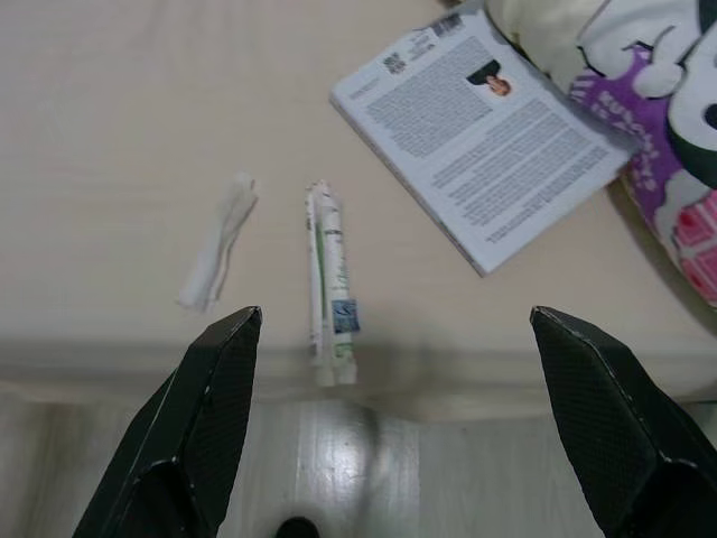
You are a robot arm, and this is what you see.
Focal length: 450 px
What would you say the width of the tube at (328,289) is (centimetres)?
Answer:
Somewhere near 2.8 cm.
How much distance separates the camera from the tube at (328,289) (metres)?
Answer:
Its depth is about 0.334 m.
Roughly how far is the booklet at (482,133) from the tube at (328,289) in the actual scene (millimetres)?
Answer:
Just about 176 mm.
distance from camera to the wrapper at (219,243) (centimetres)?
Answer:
35.6 cm, roughly.
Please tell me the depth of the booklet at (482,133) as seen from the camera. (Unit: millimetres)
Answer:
I'd estimate 364 mm.
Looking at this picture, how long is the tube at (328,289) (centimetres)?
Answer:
Roughly 15.2 cm at its longest.
